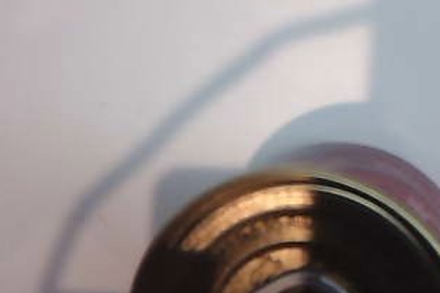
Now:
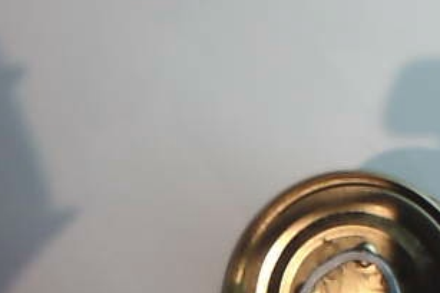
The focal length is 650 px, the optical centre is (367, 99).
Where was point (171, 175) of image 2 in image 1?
out of view
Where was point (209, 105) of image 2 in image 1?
out of view
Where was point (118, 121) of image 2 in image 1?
out of view
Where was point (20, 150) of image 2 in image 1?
out of view
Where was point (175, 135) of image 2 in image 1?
out of view
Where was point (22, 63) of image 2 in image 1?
out of view
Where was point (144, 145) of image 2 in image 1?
out of view
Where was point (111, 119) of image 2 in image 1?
out of view
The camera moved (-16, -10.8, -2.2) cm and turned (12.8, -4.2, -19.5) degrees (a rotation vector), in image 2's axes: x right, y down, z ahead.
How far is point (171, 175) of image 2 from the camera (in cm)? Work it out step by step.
Same point in image 1: out of view, so can't triangulate
Depth by eye ≈ 22.3 cm
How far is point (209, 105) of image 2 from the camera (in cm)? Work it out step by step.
Same point in image 1: out of view, so can't triangulate
Depth by eye ≈ 22.5 cm
